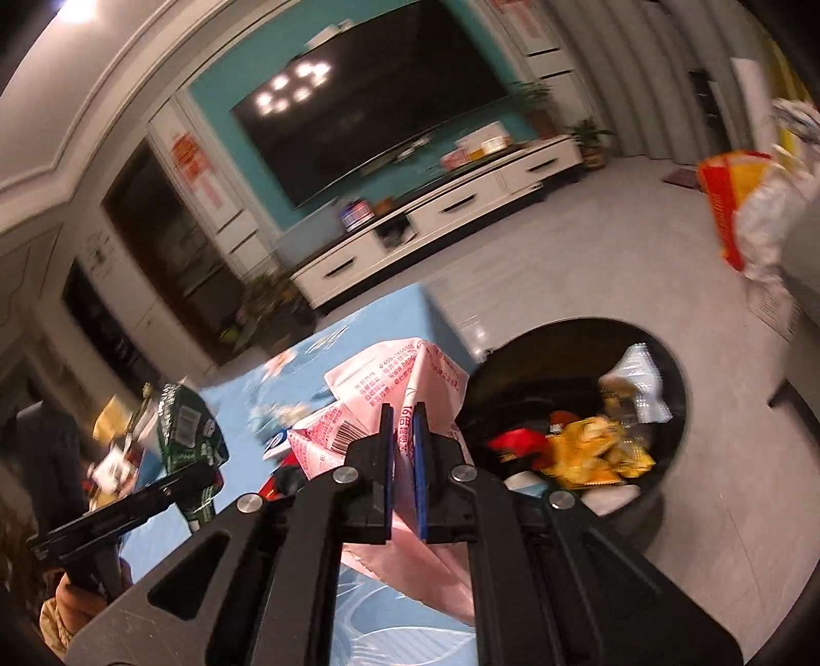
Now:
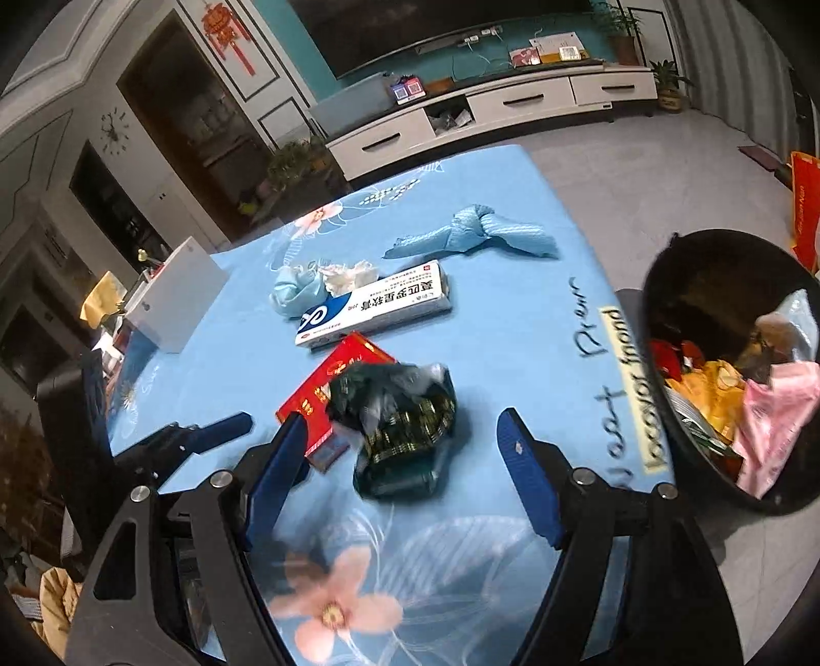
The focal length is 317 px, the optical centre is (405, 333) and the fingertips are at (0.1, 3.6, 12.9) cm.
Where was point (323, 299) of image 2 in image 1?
[279, 429]
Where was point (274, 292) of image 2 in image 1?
[250, 424]
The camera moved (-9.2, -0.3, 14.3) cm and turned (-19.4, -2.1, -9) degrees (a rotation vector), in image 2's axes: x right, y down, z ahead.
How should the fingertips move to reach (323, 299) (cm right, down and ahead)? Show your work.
Match in image 1: (279, 429)
Lens distortion: too large to triangulate
Depth ~ 28.7 cm
Right of the camera ~ -7.7 cm
Down from the camera ~ -3.1 cm
Offset = (right, down, depth) - fingertips = (-7.7, -3.1, 28.7) - (0.1, 3.6, 12.9) = (-7.8, -6.7, 15.8) cm
Would the fingertips close on that exact spot? no
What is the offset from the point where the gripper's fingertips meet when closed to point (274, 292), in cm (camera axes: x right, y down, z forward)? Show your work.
Match in image 1: (250, 424)
Lens distortion: too large to triangulate
Depth ~ 29.0 cm
Right of the camera ~ -12.8 cm
Down from the camera ~ -4.0 cm
Offset = (right, down, depth) - fingertips = (-12.8, -4.0, 29.0) - (0.1, 3.6, 12.9) = (-12.9, -7.6, 16.1) cm
Would the fingertips close on that exact spot? no
